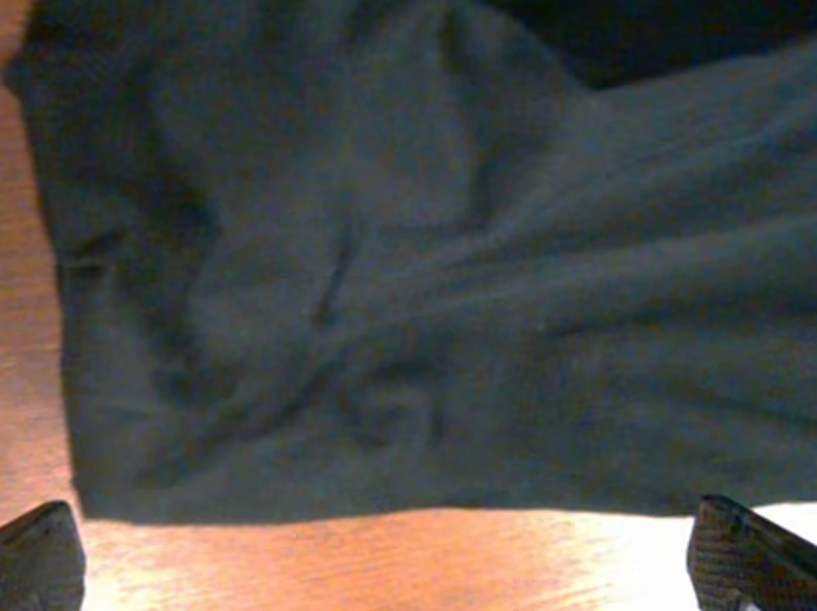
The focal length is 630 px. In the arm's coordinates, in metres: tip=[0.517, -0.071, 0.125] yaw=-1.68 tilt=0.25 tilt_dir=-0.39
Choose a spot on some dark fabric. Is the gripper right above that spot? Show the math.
Dark fabric: pixel (469, 281)
Where the gripper would land: (363, 324)
Offset right in the image ≈ 0.038 m
Offset up in the image ≈ 0.015 m
Image right, in the arm's axes = (cos(yaw), sin(yaw)) = (cos(-1.68), sin(-1.68)) = (-0.109, -0.994)
Image up, in the arm's axes = (-sin(yaw), cos(yaw)) = (0.994, -0.109)
Move = offset right * image right + offset up * image up = 0.038 * (-0.109, -0.994) + 0.015 * (0.994, -0.109) = (0.011, -0.039) m
Goal = tip + move = (0.517, -0.071) + (0.011, -0.039) = (0.528, -0.110) m
Length of the move = sqrt(0.011^2 + (-0.039)^2) = 0.041 m
Lined up (within 0.02 m)? 0.041 >= 0.02, so no
